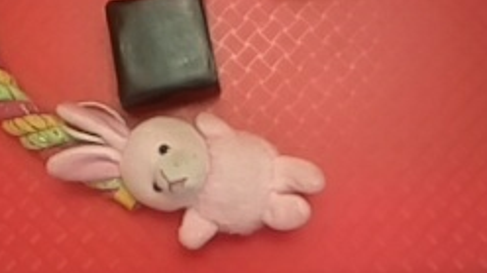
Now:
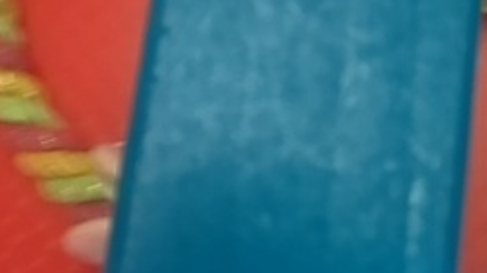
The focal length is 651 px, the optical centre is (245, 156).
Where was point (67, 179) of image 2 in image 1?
[40, 132]
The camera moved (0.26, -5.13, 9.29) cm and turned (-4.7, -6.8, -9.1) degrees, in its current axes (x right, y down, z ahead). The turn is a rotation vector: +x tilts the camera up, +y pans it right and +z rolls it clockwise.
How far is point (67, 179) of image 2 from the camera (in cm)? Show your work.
Match in image 1: (40, 132)
Lens distortion: small
Without the rotation = (40, 132) rotated by (4.7, 6.8, 9.1) degrees = (131, 54)
Parallax in y = 54 - 179 = -125 px
Pixels from centre = 54 - 156 = -102 px
Depth = (focal length * move down - pixels from centre * move ahead) / parallax = (651 * (-5.13) - (-102) * 9.29) / (-125) = (-3339.63 - (-947.58)) / (-125) = -2392.05 / (-125) = 19.1 cm
